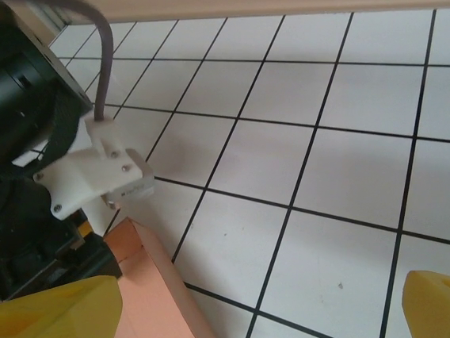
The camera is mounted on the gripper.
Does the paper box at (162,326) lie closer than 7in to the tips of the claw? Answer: No.
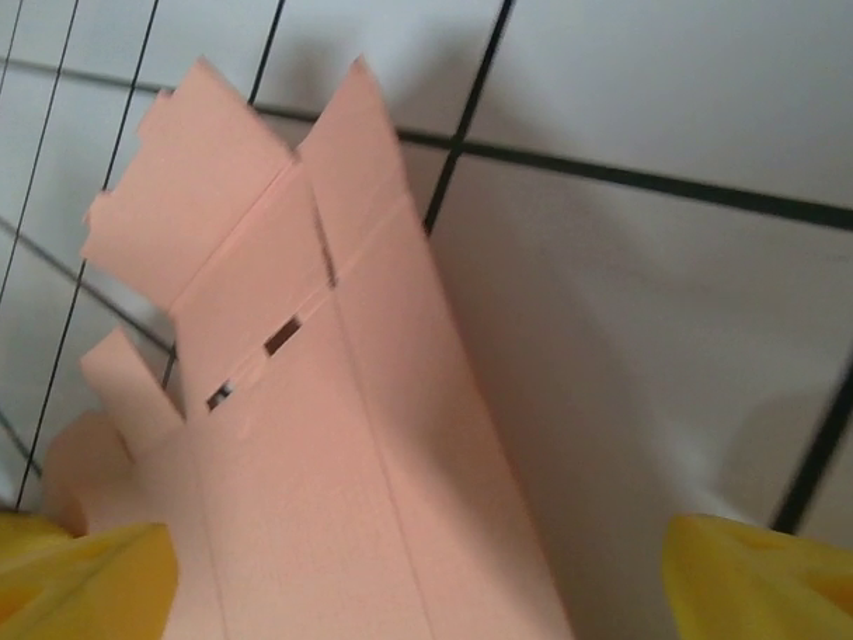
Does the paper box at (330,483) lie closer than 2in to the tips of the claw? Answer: No.
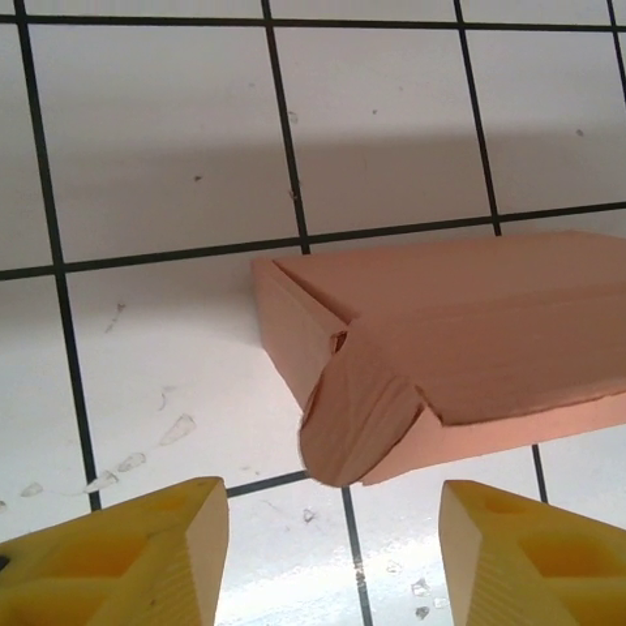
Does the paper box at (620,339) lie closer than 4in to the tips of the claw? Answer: Yes.
